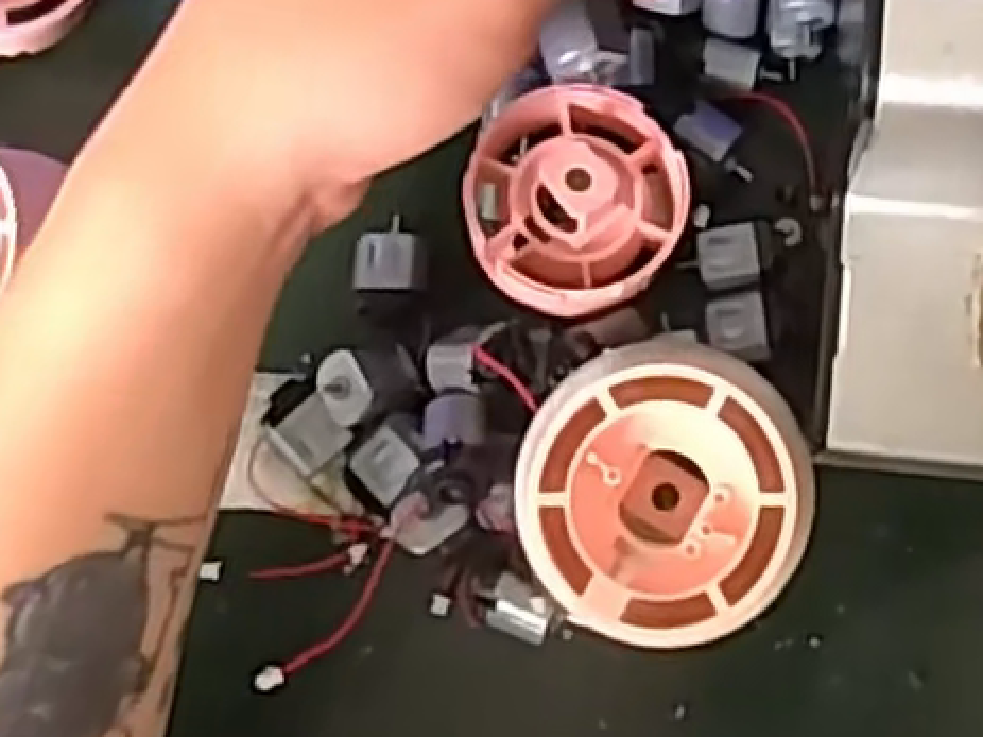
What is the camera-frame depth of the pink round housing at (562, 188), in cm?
34.9
